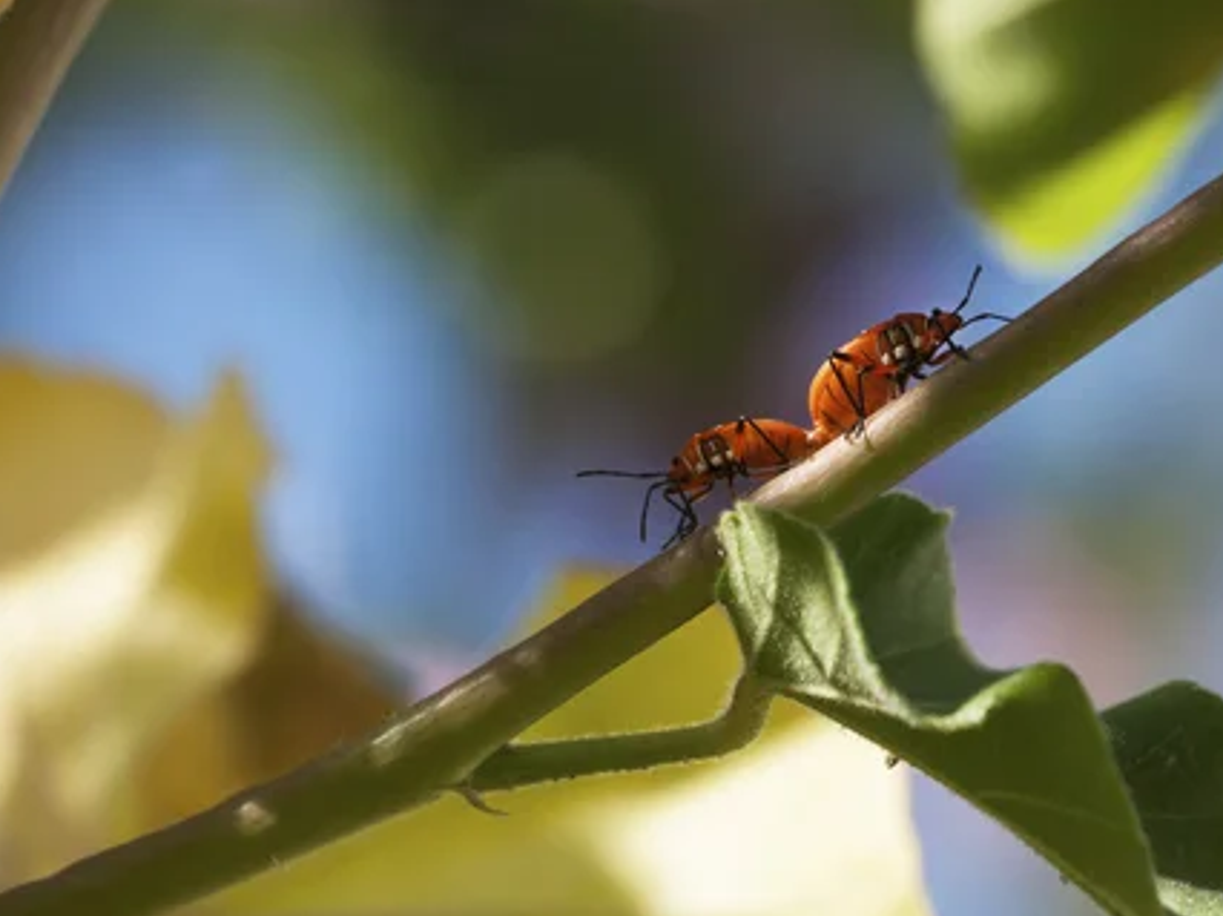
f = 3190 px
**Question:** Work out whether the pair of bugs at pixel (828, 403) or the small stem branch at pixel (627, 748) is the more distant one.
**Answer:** The pair of bugs is further away.

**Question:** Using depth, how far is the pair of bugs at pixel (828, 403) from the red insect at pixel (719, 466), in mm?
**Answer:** I'd say 12mm.

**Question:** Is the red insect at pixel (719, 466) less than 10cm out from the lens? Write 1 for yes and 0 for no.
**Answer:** 0

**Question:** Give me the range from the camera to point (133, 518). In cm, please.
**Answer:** That's 21.9cm.

